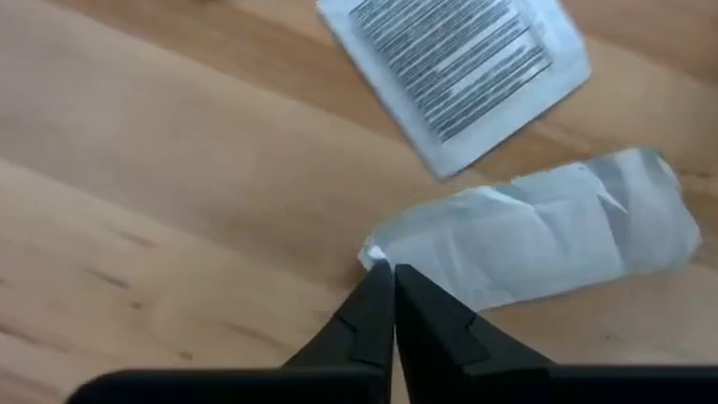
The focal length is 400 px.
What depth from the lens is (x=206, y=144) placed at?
0.109 m

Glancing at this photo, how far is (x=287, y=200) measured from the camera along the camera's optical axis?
111 millimetres

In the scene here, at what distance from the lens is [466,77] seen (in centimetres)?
10.6

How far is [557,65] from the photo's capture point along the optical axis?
0.346ft

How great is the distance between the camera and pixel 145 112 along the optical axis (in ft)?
0.354

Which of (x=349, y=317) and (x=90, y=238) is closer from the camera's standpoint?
(x=349, y=317)

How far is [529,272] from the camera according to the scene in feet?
0.360

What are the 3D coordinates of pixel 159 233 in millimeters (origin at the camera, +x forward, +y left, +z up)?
(112, 56, -9)

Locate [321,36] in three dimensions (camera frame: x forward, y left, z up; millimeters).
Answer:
(106, 10, 43)

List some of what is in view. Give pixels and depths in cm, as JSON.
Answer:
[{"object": "pale strip packet", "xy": [550, 240], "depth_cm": 10.9}]

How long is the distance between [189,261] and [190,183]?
22 mm

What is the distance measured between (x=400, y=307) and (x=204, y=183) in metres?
0.063

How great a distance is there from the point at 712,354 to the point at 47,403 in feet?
0.651

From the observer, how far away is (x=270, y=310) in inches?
4.54

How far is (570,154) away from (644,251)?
0.111ft

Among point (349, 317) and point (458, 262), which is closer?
point (349, 317)

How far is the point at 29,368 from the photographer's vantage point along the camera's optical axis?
0.383 ft
